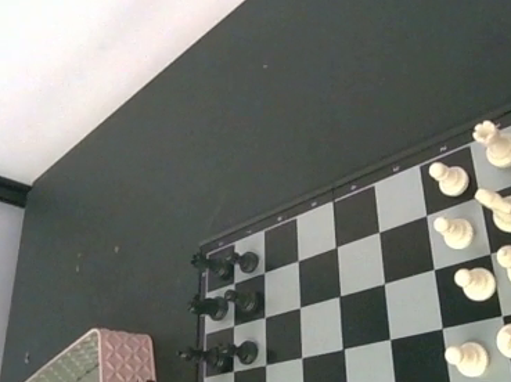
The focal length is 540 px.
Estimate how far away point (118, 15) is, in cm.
57.7
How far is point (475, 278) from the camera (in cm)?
25.8
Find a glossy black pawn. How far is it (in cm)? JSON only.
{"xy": [222, 267], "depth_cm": 40.1}
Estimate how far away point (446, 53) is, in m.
0.340
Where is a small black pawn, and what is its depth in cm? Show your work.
Position in the image: (213, 306)
Endpoints: (188, 306), (226, 309)
Size in the image = √((226 − 188)² + (309 − 306)²) = 38 px
Physical size ≈ 2.8 cm
Depth = focal length × physical size / size in the image = 540 × 2.8 / 38 = 39.8 cm
